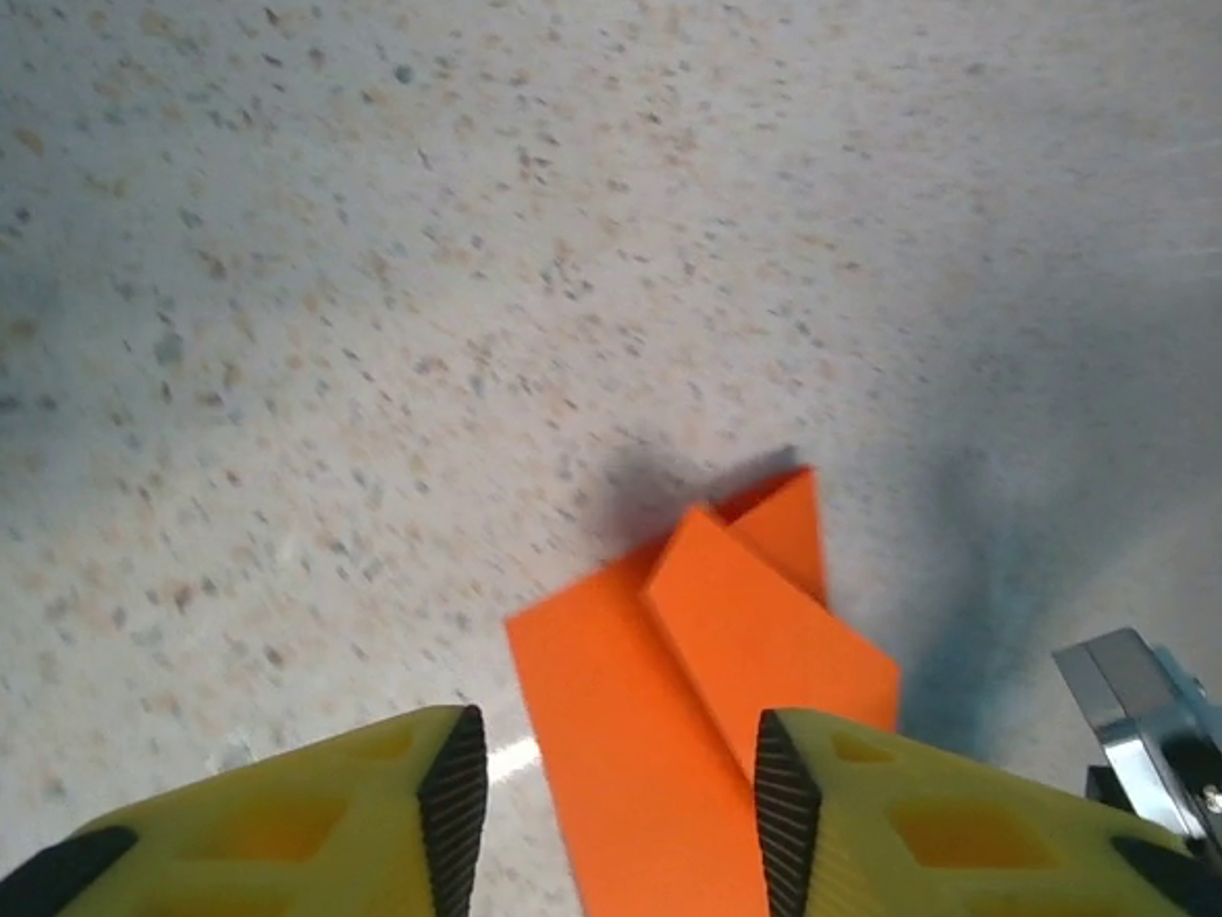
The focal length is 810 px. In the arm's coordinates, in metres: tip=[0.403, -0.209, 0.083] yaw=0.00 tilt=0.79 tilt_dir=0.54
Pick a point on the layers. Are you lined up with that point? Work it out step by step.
Layers: at (745, 577)
Where the gripper would land, going straight down: (365, 606)
Error right in the picture ≈ 0.089 m
Error up in the picture ≈ -0.007 m (measured in the arm's xy plane; from this camera angle, the point appears above the landing spot)
Picture right, in the arm's axes = (cos(yaw), sin(yaw)) = (cos(0.00), sin(0.00)) = (1.000, 0.000)
Picture up, in the arm's axes = (-sin(yaw), cos(yaw)) = (0.000, 1.000)
Move = error right * picture right + error up * picture up = 0.089 * (1.000, 0.000) + (-0.007) * (0.000, 1.000) = (0.089, -0.007) m
Goal = tip + move = (0.403, -0.209) + (0.089, -0.007) = (0.492, -0.216) m
Length of the move = sqrt(0.089^2 + (-0.007)^2) = 0.089 m
Lined up (within 0.02 m)? 0.089 >= 0.02, so no
